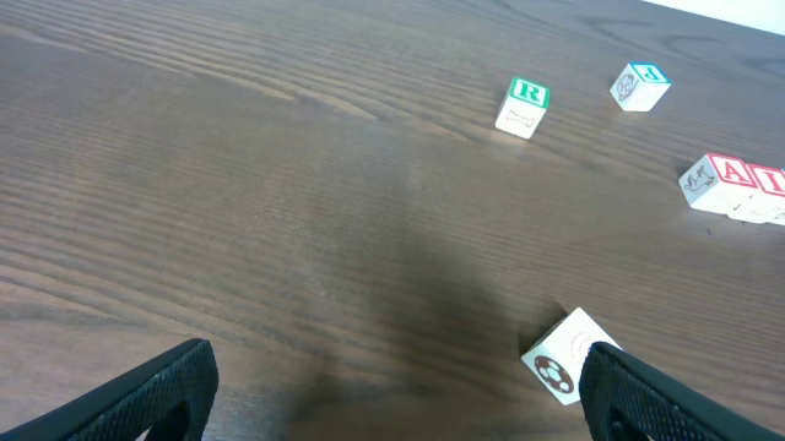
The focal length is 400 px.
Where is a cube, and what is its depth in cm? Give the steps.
Location: (642, 85)
Endpoints: (622, 72), (657, 102)
Size in pixels = √((657 - 622)² + (102 - 72)²) = 46 px
True size ≈ 4.0 cm
Distance = focal length · true size / size in pixels = 400 · 4.0 / 46 = 34.8 cm
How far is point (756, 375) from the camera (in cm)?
22.6
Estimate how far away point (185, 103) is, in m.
0.28
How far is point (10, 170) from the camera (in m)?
0.22
